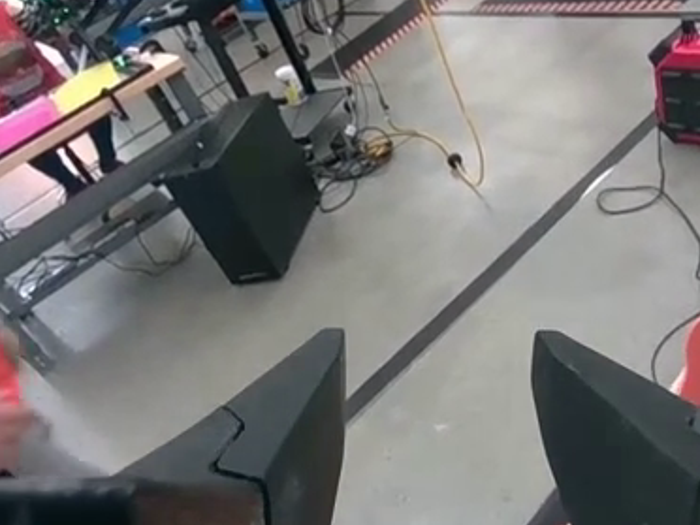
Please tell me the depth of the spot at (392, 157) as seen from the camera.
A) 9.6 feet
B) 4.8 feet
A) 9.6 feet
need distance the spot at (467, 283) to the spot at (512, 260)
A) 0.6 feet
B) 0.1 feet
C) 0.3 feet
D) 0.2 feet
A) 0.6 feet
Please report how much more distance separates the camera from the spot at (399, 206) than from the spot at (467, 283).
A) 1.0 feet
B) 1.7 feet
B) 1.7 feet
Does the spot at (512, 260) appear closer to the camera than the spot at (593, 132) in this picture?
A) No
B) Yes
B) Yes
